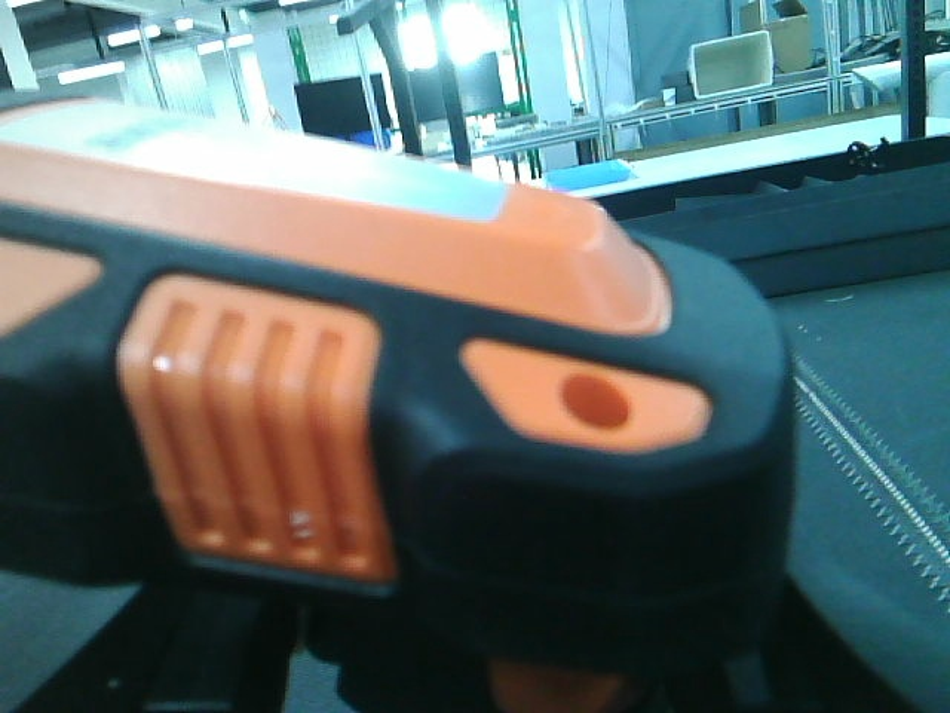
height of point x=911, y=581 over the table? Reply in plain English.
Its height is 0.0 cm.
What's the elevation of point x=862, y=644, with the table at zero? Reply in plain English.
It's 16.3 cm up.
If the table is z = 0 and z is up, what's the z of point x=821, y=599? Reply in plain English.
Its height is 16.3 cm.
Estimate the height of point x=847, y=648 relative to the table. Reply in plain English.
Its height is 16.3 cm.
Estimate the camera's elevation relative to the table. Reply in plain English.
The camera is at 22.3 cm.
